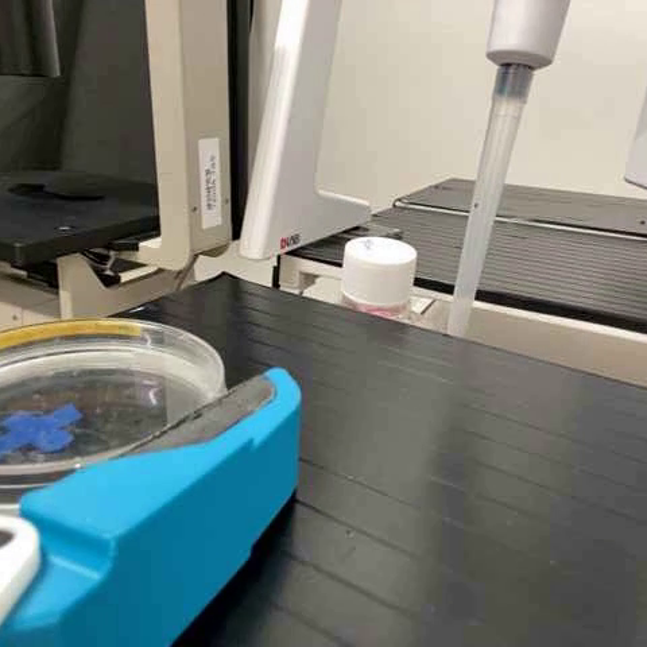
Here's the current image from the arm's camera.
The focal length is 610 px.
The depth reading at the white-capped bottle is 0.326 m.
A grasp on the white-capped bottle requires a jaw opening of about 0.040 m.
